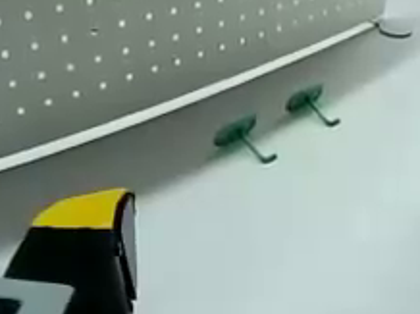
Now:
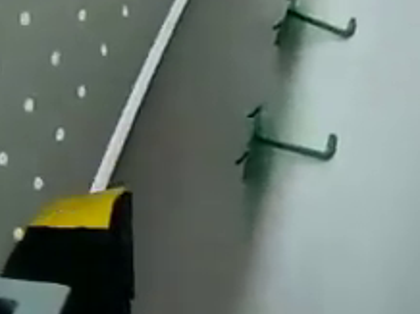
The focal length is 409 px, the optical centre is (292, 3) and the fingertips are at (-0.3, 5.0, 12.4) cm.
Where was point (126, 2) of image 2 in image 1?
[203, 50]
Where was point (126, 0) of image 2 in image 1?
[204, 49]
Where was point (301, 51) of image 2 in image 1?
[298, 119]
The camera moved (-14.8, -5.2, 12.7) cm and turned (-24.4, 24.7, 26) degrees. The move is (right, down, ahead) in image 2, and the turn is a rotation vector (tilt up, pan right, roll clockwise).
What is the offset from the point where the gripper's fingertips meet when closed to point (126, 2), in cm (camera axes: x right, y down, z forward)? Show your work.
Same point in image 1: (203, 50)
Lens distortion: too large to triangulate
Depth: about 20.8 cm
Right of the camera: about -9.0 cm
Down from the camera: about 0.0 cm
From the fingertips = (right, down, depth) - fingertips = (-9.0, 0.0, 20.8) - (-0.3, 5.0, 12.4) = (-8.7, -5.0, 8.4) cm
Between the fingers? no
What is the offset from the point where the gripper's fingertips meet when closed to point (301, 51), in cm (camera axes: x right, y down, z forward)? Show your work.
Same point in image 1: (298, 119)
Lens distortion: small
With the camera's turn undone = (298, 119) rotated by (24.4, -24.7, -26) degrees = (131, -26)
Disparity in x = 131 - 301 = -170 px
Pixels from centre = 131 - 292 = -161 px
Depth = (focal length * move right - pixels from centre * move ahead) / disparity = (409 * (-14.8) - (-161) * 12.7) / (-170) = (-6053.2 - (-2044.7)) / (-170) = -4008.5 / (-170) = 23.6 cm
Right of the camera = (x - centre x) * depth / focal length = (301 - 292) * 23.6 / 409 = 0.5 cm
Down from the camera = (y - centre y) * depth / focal length = (51 - 3) * 23.6 / 409 = 2.8 cm
From the fingertips = (right, down, depth) - fingertips = (0.5, 2.8, 23.6) - (-0.3, 5.0, 12.4) = (0.8, -2.2, 11.2) cm
Between the fingers? no
